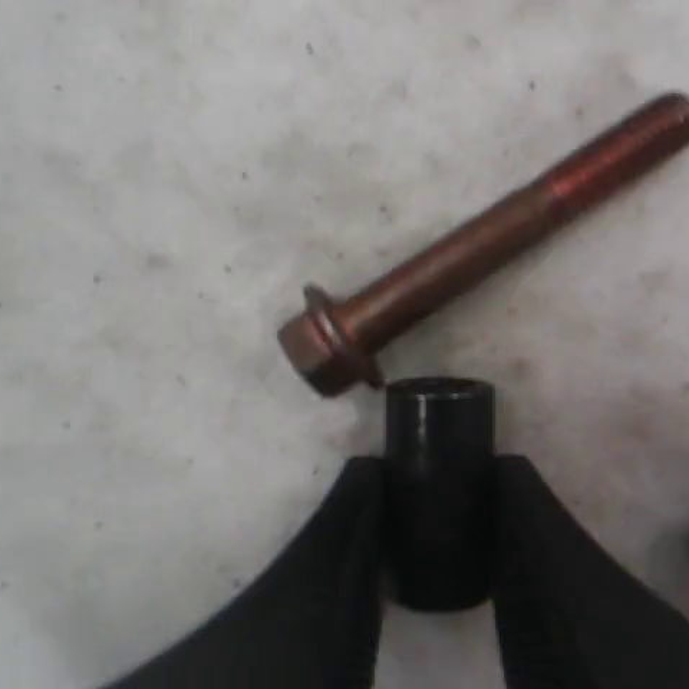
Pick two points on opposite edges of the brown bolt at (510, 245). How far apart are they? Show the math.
True span ≈ 6.2 cm
Edges: (293, 363), (640, 176)
Apparent span = √((640 − 293)² + (363 − 176)²) = 394 px
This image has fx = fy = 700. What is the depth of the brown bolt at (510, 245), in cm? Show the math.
Depth = focal length × true span / apparent span = 700 × 6.2 / 394 = 11.0 cm
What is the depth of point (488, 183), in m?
0.12
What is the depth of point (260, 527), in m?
0.12
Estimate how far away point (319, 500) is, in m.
0.12
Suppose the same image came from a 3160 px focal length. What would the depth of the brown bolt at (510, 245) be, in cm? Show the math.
Depth = focal length × true span / apparent span = 3160 × 6.2 / 394 = 49.7 cm
